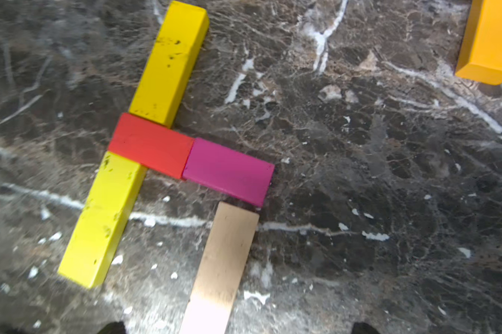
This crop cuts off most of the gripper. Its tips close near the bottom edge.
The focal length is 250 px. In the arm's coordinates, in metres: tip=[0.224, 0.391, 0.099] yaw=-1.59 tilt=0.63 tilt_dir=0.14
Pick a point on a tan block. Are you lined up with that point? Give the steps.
Tan block: at (224, 265)
Going straight down, the gripper lands at: (251, 285)
Offset right in the picture: about -0.017 m
Offset up in the picture: about 0.015 m
Picture right, in the arm's axes = (cos(yaw), sin(yaw)) = (cos(-1.59), sin(-1.59)) = (-0.019, -1.000)
Picture up, in the arm's axes = (-sin(yaw), cos(yaw)) = (1.000, -0.019)
Move = offset right * picture right + offset up * picture up = -0.017 * (-0.019, -1.000) + 0.015 * (1.000, -0.019) = (0.015, 0.017) m
Goal = tip + move = (0.224, 0.391) + (0.015, 0.017) = (0.239, 0.408) m
Length of the move = sqrt(0.015^2 + 0.017^2) = 0.023 m
Lined up (within 0.02 m)? 0.023 >= 0.02, so no
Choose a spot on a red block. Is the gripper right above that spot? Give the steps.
Red block: at (150, 145)
Going straight down, the gripper lands at: (251, 285)
Offset right in the picture: about -0.072 m
Offset up in the picture: about 0.093 m
Picture right, in the arm's axes = (cos(yaw), sin(yaw)) = (cos(-1.59), sin(-1.59)) = (-0.019, -1.000)
Picture up, in the arm's axes = (-sin(yaw), cos(yaw)) = (1.000, -0.019)
Move = offset right * picture right + offset up * picture up = -0.072 * (-0.019, -1.000) + 0.093 * (1.000, -0.019) = (0.094, 0.070) m
Goal = tip + move = (0.224, 0.391) + (0.094, 0.070) = (0.318, 0.461) m
Length of the move = sqrt(0.094^2 + 0.070^2) = 0.117 m
Lined up (within 0.02 m)? 0.117 >= 0.02, so no
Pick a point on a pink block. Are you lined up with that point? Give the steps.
Pink block: at (227, 172)
Going straight down, the gripper lands at: (251, 285)
Offset right in the picture: about -0.015 m
Offset up in the picture: about 0.074 m
Picture right, in the arm's axes = (cos(yaw), sin(yaw)) = (cos(-1.59), sin(-1.59)) = (-0.019, -1.000)
Picture up, in the arm's axes = (-sin(yaw), cos(yaw)) = (1.000, -0.019)
Move = offset right * picture right + offset up * picture up = -0.015 * (-0.019, -1.000) + 0.074 * (1.000, -0.019) = (0.074, 0.014) m
Goal = tip + move = (0.224, 0.391) + (0.074, 0.014) = (0.298, 0.405) m
Length of the move = sqrt(0.074^2 + 0.014^2) = 0.075 m
Lined up (within 0.02 m)? 0.075 >= 0.02, so no
